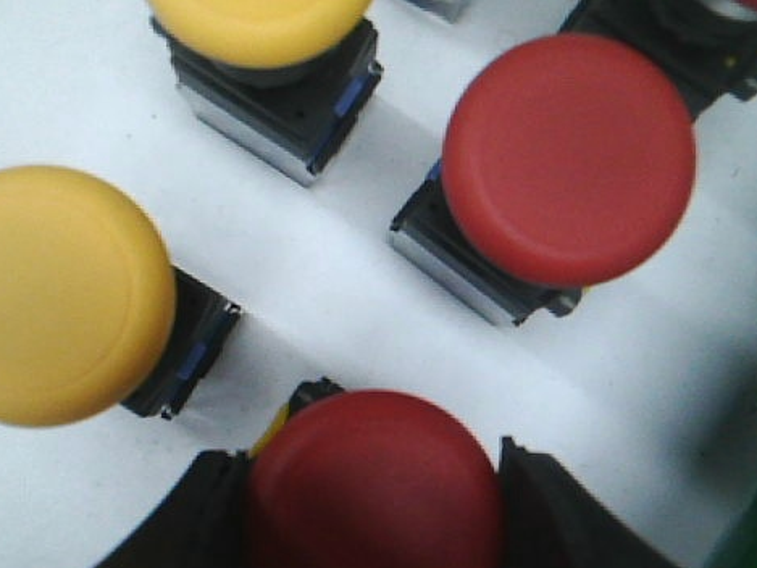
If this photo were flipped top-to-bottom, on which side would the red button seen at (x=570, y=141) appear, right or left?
Right.
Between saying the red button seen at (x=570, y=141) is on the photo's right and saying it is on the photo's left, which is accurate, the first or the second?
The first.
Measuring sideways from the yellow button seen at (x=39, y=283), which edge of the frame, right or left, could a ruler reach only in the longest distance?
Right.
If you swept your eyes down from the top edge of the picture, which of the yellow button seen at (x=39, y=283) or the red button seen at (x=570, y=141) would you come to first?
The red button.
